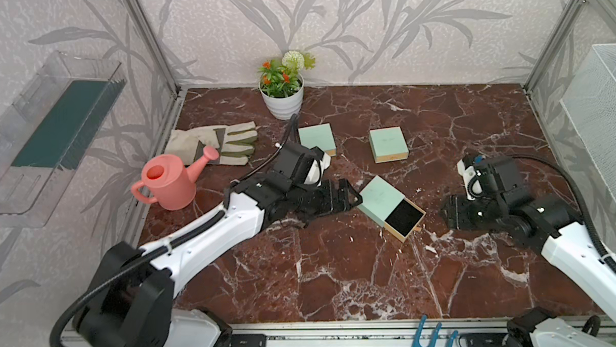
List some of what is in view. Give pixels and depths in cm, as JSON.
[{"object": "mint jewelry box", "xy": [389, 145], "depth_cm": 105.5}, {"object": "pink watering can", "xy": [166, 181], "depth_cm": 87.9}, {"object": "potted plant white pot", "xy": [289, 107], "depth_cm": 110.0}, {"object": "beige gardening gloves", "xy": [234, 143], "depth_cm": 108.4}]
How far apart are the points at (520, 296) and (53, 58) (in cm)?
111.9
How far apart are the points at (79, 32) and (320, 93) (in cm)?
65.7
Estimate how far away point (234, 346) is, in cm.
75.6
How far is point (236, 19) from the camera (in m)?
1.078
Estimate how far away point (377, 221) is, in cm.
92.4
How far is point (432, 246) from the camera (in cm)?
90.0
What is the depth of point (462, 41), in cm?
115.0
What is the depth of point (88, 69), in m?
0.879
